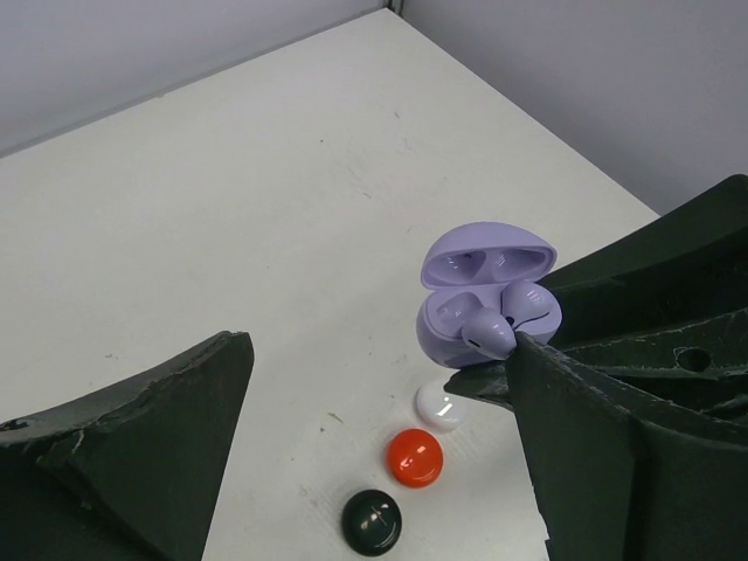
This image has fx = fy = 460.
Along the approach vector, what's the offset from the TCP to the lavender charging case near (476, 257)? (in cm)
2.2 centimeters

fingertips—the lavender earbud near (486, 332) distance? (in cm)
3.6 centimeters

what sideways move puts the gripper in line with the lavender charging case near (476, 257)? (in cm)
3.3 centimeters to the right

